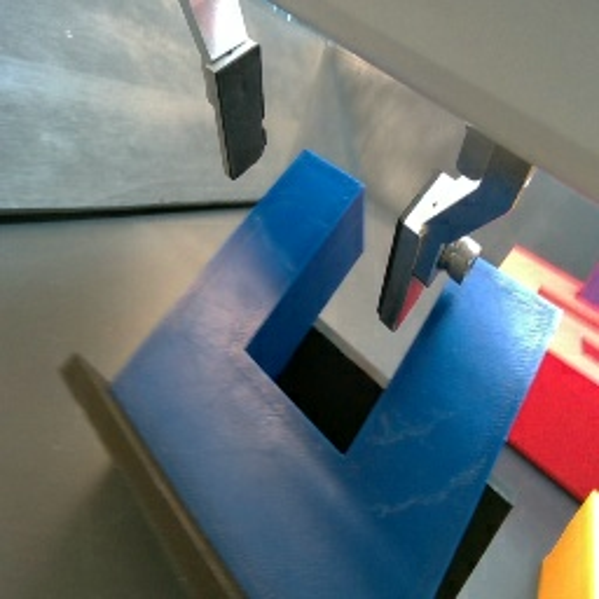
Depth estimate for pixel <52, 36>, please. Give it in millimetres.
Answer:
255 millimetres
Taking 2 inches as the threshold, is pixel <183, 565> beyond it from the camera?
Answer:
yes
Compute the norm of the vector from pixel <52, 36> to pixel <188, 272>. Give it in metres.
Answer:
0.160 metres
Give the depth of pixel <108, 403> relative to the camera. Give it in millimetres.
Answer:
103 millimetres
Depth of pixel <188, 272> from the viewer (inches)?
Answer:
9.8 inches
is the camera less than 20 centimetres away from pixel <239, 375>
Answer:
yes
